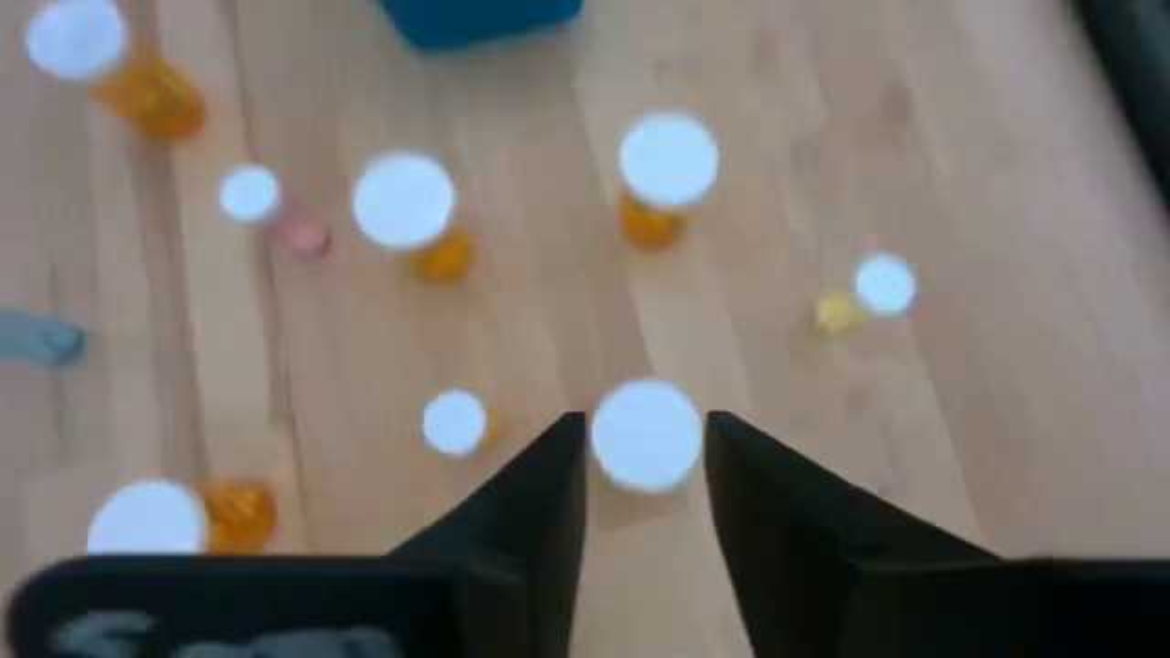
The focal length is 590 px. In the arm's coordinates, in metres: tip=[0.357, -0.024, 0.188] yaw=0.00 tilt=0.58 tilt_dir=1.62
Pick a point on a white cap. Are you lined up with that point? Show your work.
White cap: pixel (648, 423)
Spot straight below the gripper: (625, 449)
Gap right in the image ≈ 0.010 m
Gap up in the image ≈ 0.010 m
Image right, in the arm's axes = (cos(yaw), sin(yaw)) = (cos(0.00), sin(0.00)) = (1.000, 0.000)
Image up, in the arm's axes = (-sin(yaw), cos(yaw)) = (0.000, 1.000)
Move = gap right × image right + gap up × image up = 0.010 × (1.000, 0.000) + 0.010 × (0.000, 1.000) = (0.010, 0.010) m
Target = tip + move = (0.357, -0.024) + (0.010, 0.010) = (0.367, -0.014) m
Length of the move = √(0.010² + 0.010²) = 0.014 m
Lined up (within 0.02 m)? 0.014 < 0.02, so yes
